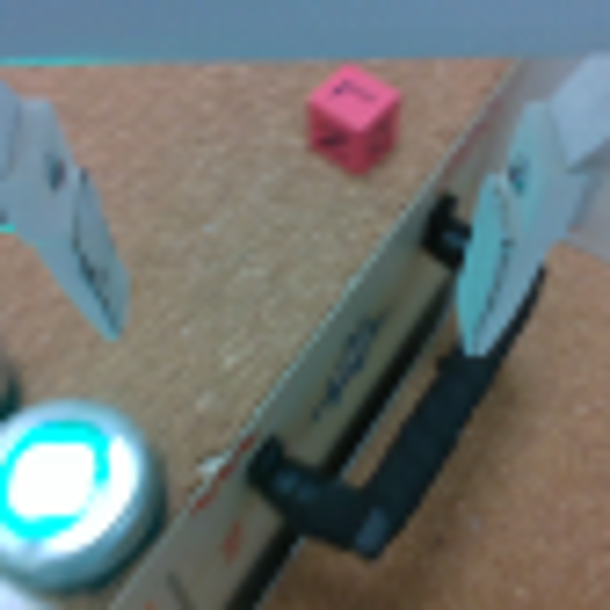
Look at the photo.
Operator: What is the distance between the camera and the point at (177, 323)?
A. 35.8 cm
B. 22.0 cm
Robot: A
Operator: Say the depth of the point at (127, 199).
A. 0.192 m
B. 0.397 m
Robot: B
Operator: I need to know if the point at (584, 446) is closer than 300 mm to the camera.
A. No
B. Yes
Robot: A
